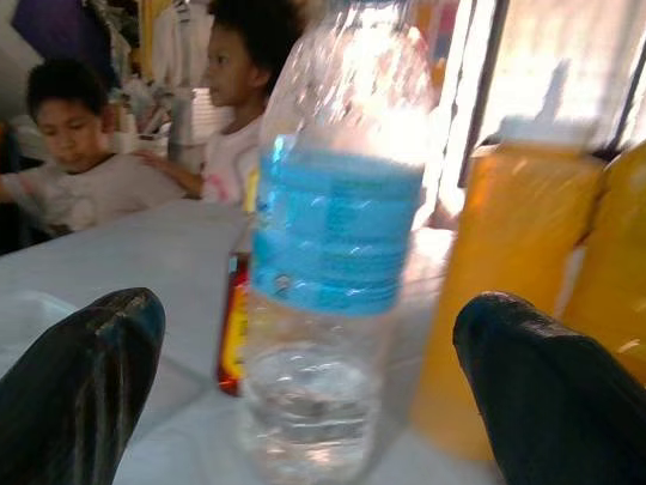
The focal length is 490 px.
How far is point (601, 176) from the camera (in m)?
0.200
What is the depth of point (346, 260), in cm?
17.8
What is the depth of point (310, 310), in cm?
18.9
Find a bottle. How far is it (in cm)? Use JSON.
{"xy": [345, 122], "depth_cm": 17.2}
